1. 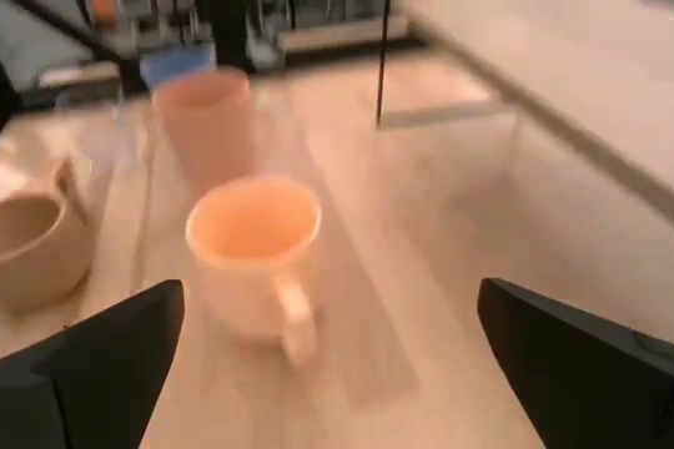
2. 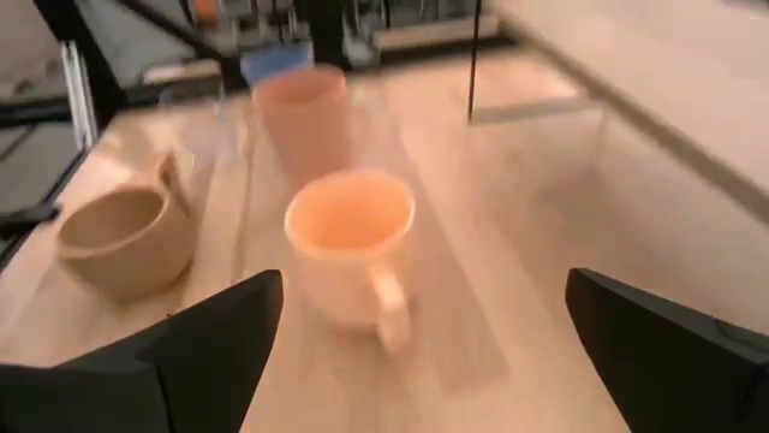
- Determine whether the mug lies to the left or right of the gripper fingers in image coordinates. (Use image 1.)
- left
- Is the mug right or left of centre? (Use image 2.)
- left
